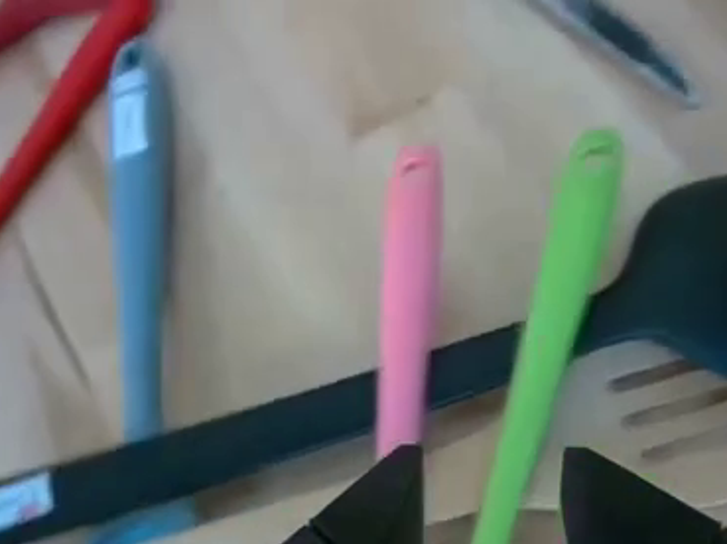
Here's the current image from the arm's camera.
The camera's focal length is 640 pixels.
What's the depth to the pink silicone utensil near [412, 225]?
Approximately 0.191 m.

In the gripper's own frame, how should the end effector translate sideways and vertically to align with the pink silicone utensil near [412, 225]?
Move 0.018 m to the left and 0.028 m up.

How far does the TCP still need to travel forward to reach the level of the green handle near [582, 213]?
Close to 0.088 m.

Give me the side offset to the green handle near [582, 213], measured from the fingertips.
Just about 0.031 m to the right.

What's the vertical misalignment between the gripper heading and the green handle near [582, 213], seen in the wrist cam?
Offset is 0.033 m up.

